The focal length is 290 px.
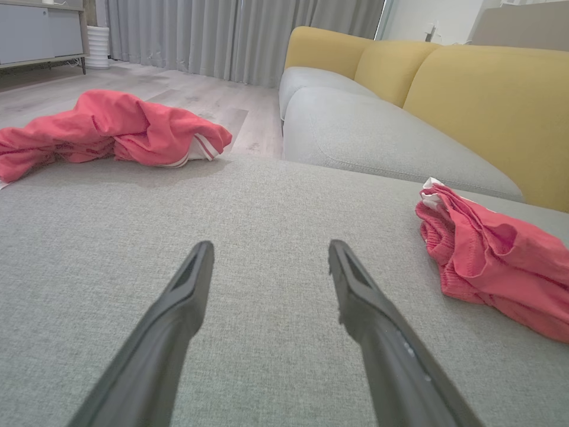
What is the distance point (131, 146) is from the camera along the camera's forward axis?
32.0cm

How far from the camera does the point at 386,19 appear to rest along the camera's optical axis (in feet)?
10.029

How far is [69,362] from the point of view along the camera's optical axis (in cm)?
15.3

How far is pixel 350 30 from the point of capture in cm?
335.2

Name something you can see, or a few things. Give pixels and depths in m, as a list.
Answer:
- folded garment [513, 273]: 0.228 m

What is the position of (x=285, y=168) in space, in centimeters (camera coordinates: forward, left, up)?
(43.9, -0.2, 6.7)

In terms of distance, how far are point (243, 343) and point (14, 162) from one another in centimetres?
32.2

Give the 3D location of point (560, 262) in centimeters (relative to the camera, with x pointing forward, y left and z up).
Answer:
(22.1, -21.1, -3.7)

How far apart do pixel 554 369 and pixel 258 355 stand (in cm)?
22.4

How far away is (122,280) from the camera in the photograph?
20.1 cm

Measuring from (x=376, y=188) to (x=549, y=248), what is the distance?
0.220 m

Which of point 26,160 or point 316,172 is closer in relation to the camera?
point 26,160

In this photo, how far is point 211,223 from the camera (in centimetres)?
27.4

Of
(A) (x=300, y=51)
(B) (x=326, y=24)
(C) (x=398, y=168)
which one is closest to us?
(C) (x=398, y=168)

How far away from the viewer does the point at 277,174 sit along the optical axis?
406 mm

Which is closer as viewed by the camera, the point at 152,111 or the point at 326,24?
the point at 152,111

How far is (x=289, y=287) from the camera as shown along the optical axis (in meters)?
0.225

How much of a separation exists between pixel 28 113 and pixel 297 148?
60.95 inches
